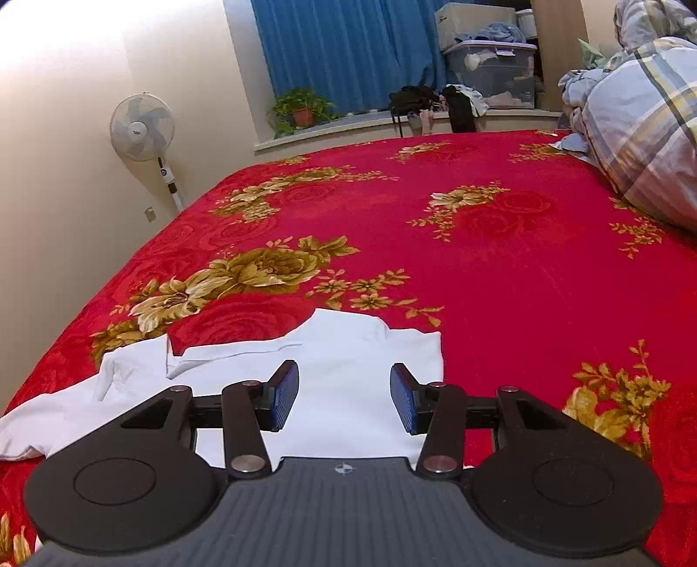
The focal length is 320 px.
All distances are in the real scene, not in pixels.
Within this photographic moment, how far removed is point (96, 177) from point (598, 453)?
2.123 metres

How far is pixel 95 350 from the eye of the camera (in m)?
0.457

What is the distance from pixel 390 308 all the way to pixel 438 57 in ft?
7.961

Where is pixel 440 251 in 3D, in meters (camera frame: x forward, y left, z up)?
(0.506, -0.154, 0.065)

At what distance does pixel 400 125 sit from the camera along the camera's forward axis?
1.742 meters

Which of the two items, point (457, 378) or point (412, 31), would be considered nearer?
point (457, 378)

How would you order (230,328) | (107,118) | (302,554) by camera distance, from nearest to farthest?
1. (302,554)
2. (230,328)
3. (107,118)

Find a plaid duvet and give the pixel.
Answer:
(645, 131)

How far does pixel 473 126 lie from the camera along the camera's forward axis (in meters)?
1.620

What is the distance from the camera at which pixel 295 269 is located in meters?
0.544

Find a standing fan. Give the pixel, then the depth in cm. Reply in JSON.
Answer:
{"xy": [142, 127], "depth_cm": 144.0}

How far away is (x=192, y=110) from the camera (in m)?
1.675

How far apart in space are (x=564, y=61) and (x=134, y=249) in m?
2.850

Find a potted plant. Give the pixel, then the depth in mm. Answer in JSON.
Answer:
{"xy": [303, 109], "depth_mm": 1997}

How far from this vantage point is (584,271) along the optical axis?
1.287 feet

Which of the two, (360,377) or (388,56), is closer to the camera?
(360,377)

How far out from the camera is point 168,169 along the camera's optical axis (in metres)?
1.749

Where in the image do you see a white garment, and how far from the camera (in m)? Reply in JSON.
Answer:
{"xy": [349, 349], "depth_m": 0.342}

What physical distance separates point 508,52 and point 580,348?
1.982 metres

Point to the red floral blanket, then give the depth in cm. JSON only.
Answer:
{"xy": [501, 262], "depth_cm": 45.0}

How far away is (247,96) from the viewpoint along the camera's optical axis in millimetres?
1705

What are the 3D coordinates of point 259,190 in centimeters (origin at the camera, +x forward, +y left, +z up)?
(104.9, 28.8, 34.6)
